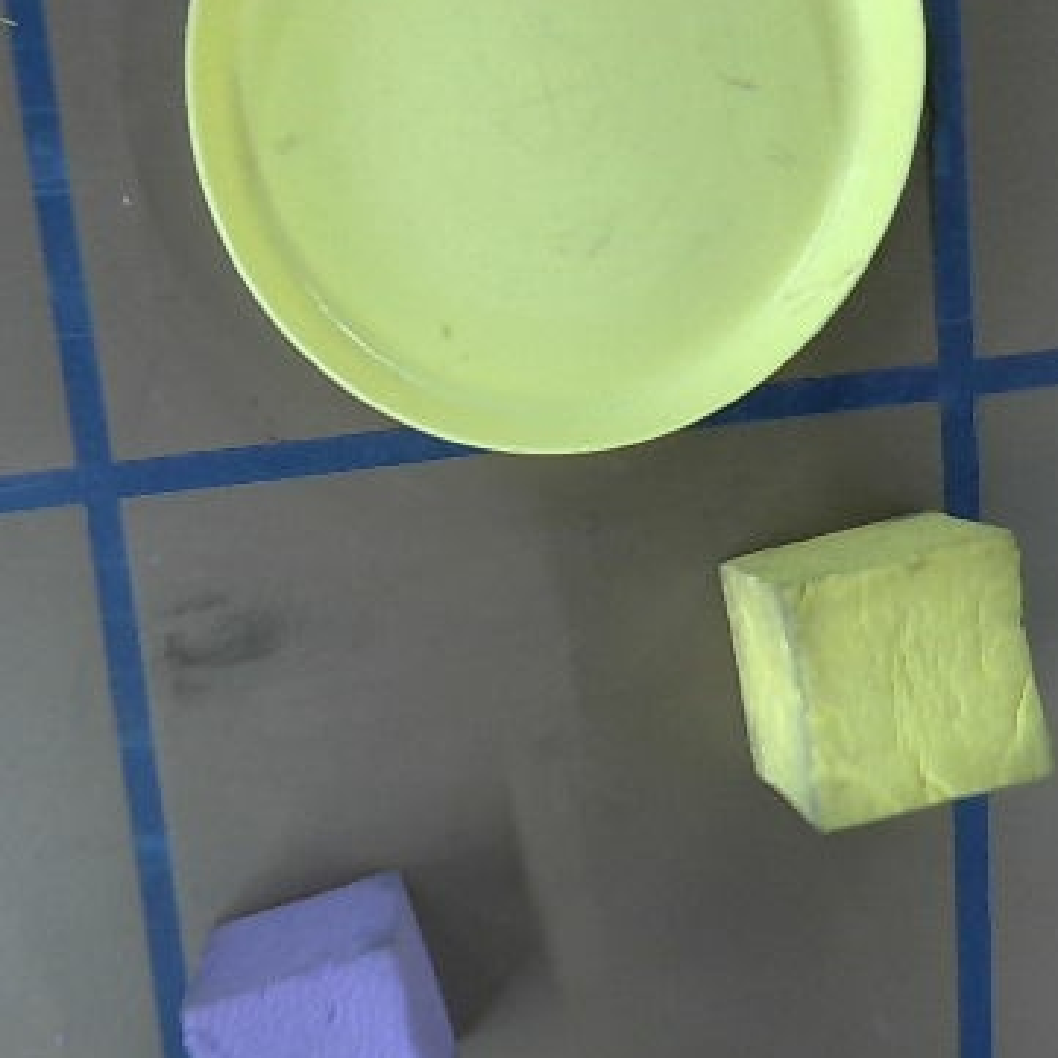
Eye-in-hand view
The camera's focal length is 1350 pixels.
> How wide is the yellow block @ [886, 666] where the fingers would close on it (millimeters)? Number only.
75
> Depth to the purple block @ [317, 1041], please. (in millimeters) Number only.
337
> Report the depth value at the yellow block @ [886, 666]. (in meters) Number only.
0.323
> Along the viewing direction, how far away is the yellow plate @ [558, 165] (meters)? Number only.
0.355
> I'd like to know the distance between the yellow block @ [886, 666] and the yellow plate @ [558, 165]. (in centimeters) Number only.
15.5
